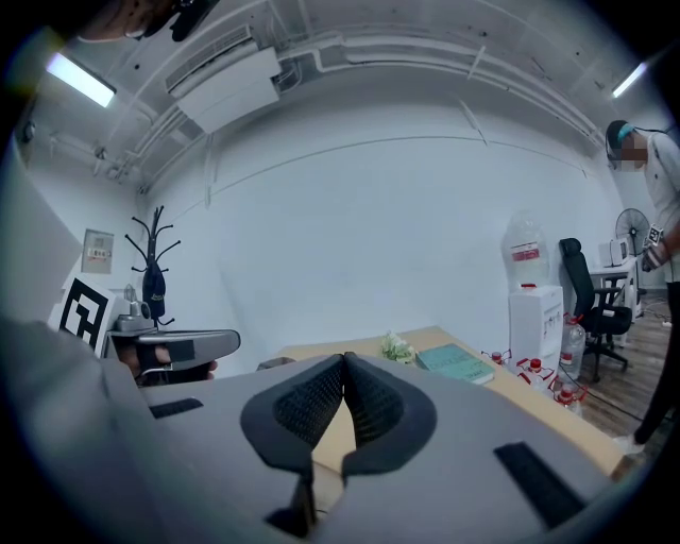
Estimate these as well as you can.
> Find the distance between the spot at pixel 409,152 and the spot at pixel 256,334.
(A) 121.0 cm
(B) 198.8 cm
B
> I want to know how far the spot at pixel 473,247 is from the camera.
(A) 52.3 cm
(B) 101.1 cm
B
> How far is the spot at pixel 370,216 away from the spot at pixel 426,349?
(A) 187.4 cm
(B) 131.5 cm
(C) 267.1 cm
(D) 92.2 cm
D
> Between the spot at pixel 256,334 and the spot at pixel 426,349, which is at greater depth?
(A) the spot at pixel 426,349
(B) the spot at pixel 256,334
B
